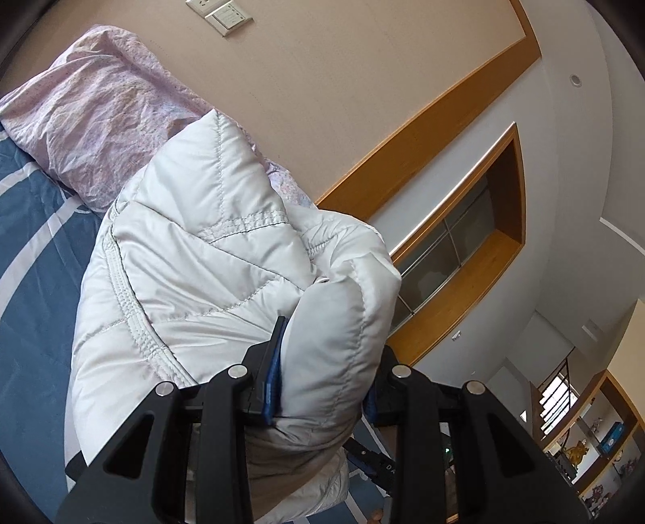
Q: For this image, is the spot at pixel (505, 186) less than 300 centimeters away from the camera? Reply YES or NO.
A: YES.
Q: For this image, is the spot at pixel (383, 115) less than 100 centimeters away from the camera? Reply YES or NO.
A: YES.
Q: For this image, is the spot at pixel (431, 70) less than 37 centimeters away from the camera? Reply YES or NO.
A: NO.
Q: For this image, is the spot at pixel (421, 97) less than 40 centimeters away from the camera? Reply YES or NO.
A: NO.
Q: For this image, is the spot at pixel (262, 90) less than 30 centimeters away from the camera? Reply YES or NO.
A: NO.
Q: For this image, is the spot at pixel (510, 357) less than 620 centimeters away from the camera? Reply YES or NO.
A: YES.
